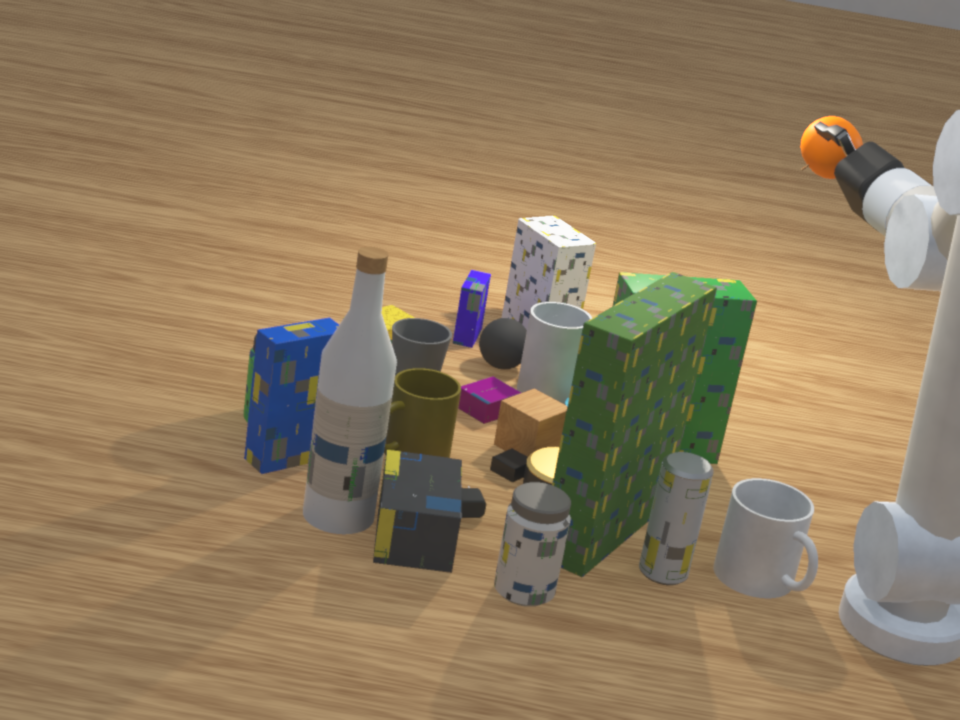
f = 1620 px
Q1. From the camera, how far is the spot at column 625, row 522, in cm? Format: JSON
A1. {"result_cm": 173}

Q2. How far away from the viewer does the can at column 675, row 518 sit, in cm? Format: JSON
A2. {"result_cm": 165}

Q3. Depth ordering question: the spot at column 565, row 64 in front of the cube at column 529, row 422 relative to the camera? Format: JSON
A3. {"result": false}

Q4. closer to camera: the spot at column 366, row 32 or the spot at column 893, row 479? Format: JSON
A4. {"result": "spot at column 893, row 479"}

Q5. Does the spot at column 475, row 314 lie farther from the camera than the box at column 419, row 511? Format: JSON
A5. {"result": true}

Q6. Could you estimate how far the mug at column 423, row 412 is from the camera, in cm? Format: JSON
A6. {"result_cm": 179}

